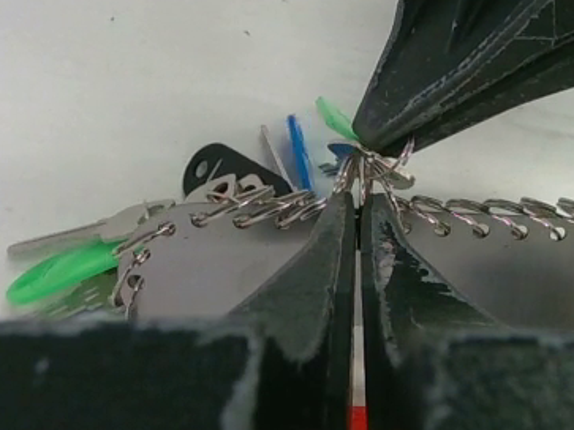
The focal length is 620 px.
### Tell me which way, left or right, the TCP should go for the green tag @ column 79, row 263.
Left

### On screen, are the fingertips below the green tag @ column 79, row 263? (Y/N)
N

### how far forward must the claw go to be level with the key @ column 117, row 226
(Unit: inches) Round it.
Around 1 in

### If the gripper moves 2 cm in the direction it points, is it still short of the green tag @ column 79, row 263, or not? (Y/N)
N

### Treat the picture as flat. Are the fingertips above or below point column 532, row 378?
Above

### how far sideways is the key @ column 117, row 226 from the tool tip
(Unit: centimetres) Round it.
Left 8 cm

